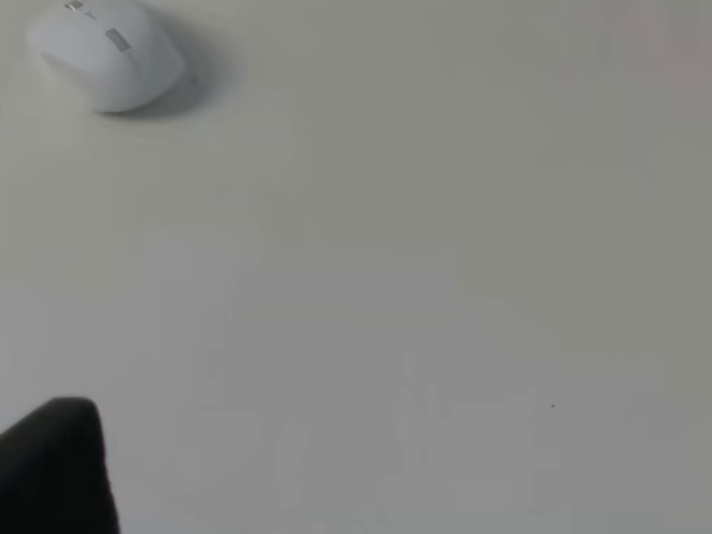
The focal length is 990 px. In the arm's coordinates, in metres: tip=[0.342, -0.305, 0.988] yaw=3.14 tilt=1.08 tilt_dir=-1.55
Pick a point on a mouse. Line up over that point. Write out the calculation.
Mouse: at (107, 52)
Spot straight below the gripper: below the image
Error right in the image ≈ -0.172 m
Error up in the image ≈ 0.305 m
Image right, in the arm's axes = (cos(yaw), sin(yaw)) = (cos(3.14), sin(3.14)) = (-1.000, 0.002)
Image up, in the arm's axes = (-sin(yaw), cos(yaw)) = (-0.002, -1.000)
Move = error right · image right + error up · image up = -0.172 · (-1.000, 0.002) + 0.305 · (-0.002, -1.000) = (0.171, -0.305) m
Goal = tip + move = (0.342, -0.305) + (0.171, -0.305) = (0.513, -0.610) m
Distance to move = √(0.171² + (-0.305)²) = 0.350 m
Lined up before the move (within 0.02 m)? 0.350 ≥ 0.02, so no
